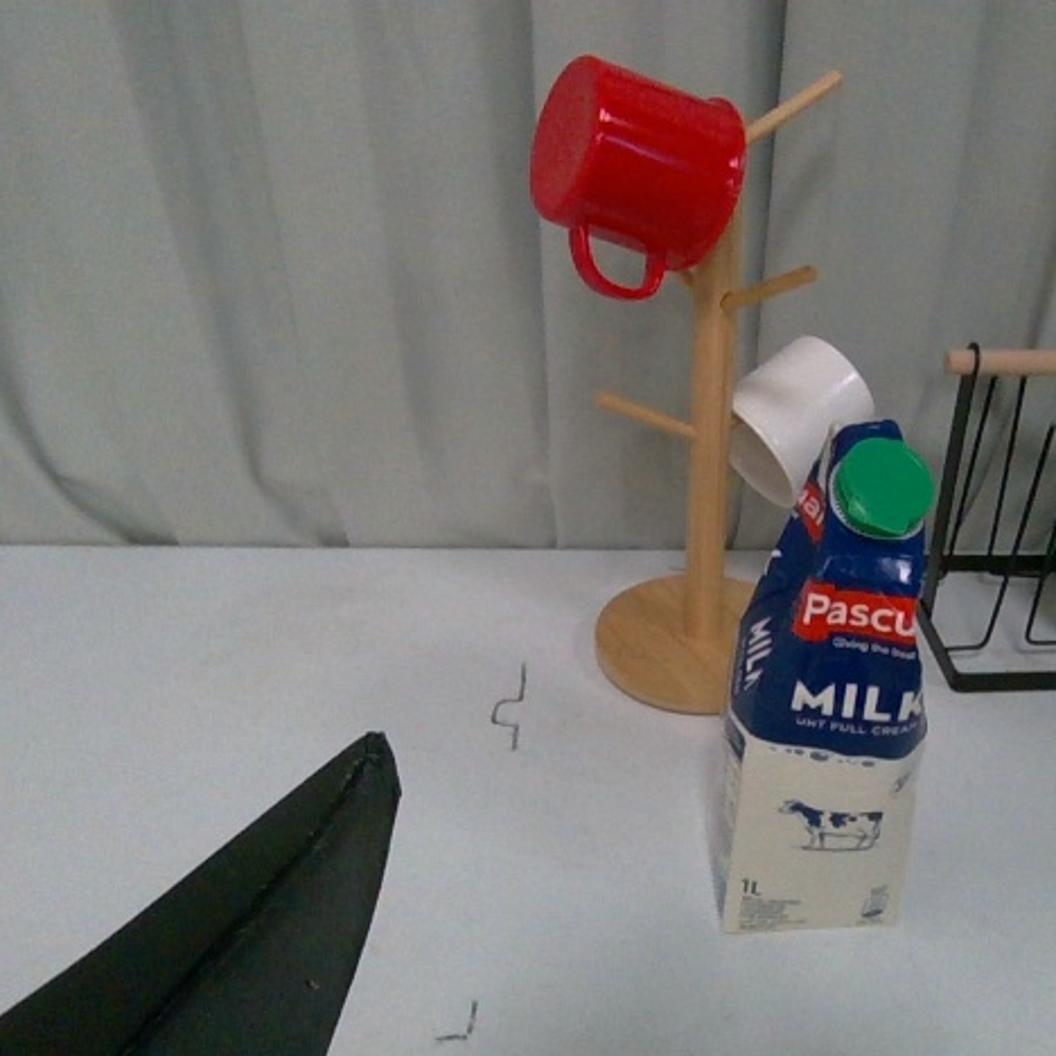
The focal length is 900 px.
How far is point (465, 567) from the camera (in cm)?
61.2
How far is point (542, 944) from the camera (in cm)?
36.9
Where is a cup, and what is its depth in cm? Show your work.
Position in the image: (637, 159)
Opposite edges: (534, 153), (726, 218)
Size in the image = sqrt((726 - 534)**2 + (218 - 153)**2) = 203 px
Real size ~ 8.7 cm
Distance from the camera = focal length * real size / size in the image = 900 * 8.7 / 203 = 38.6 cm
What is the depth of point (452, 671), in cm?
51.8
